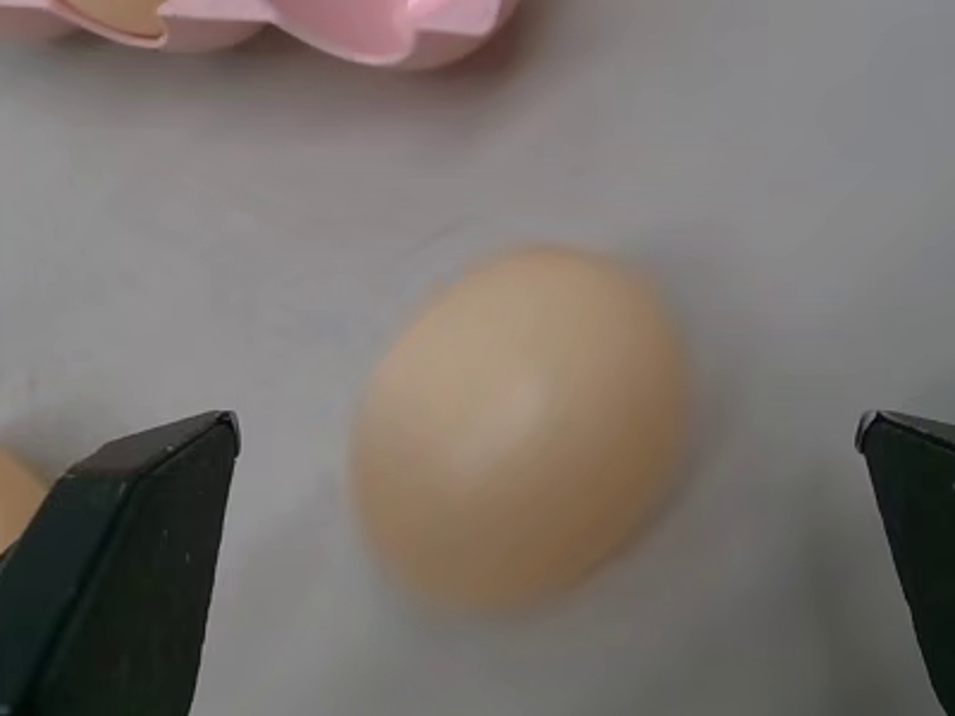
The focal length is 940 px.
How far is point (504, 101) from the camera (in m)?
0.156
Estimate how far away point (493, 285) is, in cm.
11.2
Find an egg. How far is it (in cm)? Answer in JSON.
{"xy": [519, 433], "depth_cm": 10.4}
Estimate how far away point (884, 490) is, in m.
0.096
